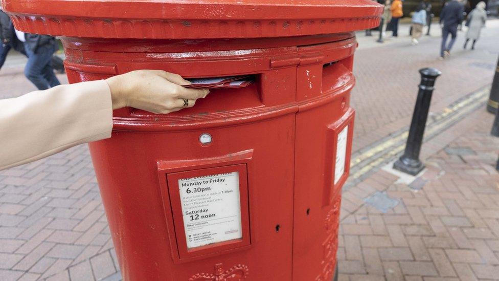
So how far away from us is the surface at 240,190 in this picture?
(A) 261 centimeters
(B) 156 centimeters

(B)

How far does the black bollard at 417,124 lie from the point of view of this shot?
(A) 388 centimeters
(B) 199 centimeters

(A)

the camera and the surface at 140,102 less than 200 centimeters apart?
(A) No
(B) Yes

(B)

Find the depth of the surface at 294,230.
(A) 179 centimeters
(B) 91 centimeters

(A)

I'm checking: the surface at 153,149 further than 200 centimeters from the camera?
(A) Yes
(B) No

(B)

